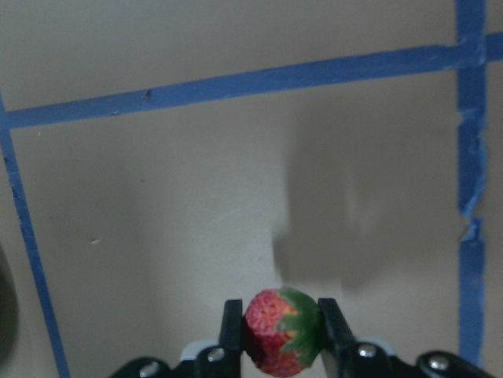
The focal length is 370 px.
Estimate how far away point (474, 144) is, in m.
0.140
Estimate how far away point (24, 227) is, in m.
0.222
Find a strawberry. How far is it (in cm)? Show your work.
Pixel: (281, 316)
Opposite edges: (247, 332), (319, 332)
Span in pixels = 319 − 247 = 72 px
Actual span ≈ 2.7 cm
Distance = focal length × actual span / span in pixels = 370 × 2.7 / 72 = 13.9 cm
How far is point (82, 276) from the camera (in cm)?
21.6
